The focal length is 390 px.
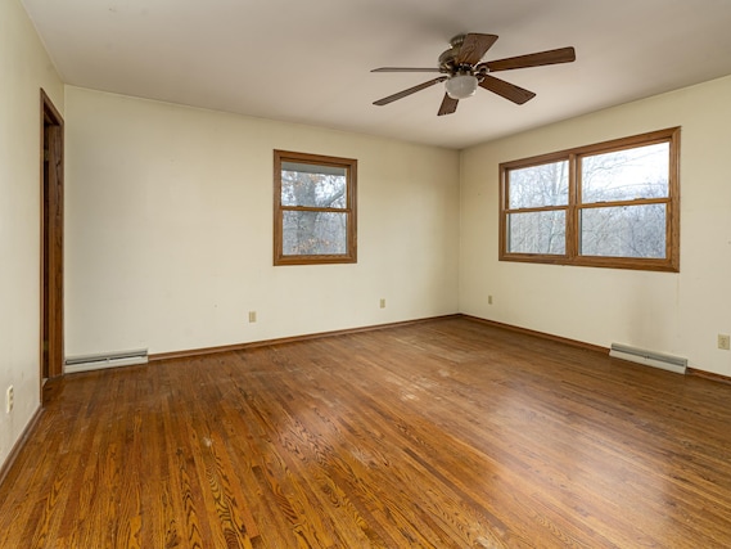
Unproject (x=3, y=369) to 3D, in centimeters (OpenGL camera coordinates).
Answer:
(-185, -49, -204)

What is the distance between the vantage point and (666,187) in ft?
11.9

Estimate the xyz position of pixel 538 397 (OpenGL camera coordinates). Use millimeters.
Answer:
(1315, -934, -2915)

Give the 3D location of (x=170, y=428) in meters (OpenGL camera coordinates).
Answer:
(-1.22, -0.97, -2.48)

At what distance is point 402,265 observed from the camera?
5.49 metres

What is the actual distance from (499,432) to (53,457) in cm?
252

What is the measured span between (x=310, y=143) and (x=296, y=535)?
13.5ft

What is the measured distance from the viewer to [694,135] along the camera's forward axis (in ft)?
11.1

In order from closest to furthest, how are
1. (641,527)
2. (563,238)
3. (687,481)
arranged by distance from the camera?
(641,527) < (687,481) < (563,238)

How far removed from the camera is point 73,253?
358cm

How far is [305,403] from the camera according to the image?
2.85 m

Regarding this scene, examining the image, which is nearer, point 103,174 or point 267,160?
point 103,174

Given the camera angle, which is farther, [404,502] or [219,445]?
[219,445]

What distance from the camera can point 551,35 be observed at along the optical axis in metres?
2.56

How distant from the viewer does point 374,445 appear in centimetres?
224

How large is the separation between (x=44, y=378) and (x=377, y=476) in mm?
3115

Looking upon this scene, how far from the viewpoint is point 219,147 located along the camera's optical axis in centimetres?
417

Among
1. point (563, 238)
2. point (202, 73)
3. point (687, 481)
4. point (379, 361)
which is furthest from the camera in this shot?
point (563, 238)

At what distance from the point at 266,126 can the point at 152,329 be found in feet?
8.14

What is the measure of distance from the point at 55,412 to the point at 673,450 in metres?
3.89

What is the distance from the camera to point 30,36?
250 centimetres

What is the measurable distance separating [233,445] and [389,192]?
12.8ft

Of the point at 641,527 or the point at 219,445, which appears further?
the point at 219,445
